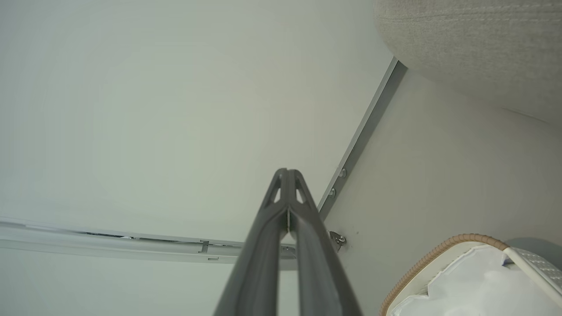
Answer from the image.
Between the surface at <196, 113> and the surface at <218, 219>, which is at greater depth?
the surface at <218, 219>
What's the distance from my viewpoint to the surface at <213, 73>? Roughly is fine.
Around 567 mm.
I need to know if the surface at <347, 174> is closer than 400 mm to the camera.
no
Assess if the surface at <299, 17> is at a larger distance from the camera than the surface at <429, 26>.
yes
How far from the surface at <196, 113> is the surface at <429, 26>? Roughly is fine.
About 561 mm, straight-line.
